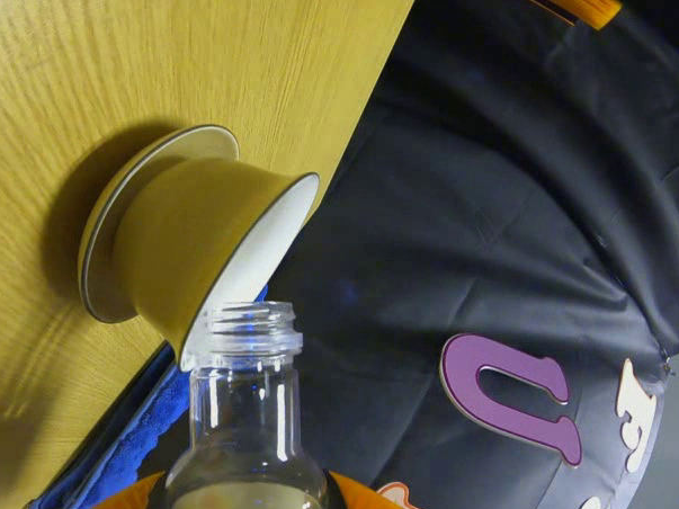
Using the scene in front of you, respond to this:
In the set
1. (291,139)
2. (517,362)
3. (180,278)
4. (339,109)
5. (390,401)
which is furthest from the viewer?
(517,362)

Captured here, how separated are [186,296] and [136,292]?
0.02 m

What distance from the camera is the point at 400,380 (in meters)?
0.56

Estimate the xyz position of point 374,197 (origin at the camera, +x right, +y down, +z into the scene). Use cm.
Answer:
(7.3, -12.9, 71.3)

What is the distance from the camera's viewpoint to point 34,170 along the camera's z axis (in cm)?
6.7

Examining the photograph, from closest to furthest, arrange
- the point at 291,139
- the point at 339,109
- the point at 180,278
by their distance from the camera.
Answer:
the point at 180,278 < the point at 291,139 < the point at 339,109

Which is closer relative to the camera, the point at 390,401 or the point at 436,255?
the point at 390,401

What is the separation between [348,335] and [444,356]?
17.6 centimetres

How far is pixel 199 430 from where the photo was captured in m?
0.11

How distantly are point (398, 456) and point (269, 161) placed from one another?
0.53m

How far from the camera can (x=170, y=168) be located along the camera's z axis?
103 mm

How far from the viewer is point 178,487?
0.302 ft

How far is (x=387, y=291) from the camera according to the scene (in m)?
0.63

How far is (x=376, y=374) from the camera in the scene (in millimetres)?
567

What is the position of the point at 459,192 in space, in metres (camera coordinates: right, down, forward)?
(0.264, -0.159, 0.743)

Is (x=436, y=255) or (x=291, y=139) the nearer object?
(x=291, y=139)

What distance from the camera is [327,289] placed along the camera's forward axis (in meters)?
0.63

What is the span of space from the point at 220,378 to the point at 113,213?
7.1cm

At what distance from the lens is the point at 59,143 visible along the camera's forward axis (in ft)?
0.23

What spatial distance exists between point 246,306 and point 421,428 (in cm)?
54.4

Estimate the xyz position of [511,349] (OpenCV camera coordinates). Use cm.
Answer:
(36.3, 19.6, 65.6)

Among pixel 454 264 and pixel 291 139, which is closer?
pixel 291 139

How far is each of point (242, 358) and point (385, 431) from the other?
1.682 ft
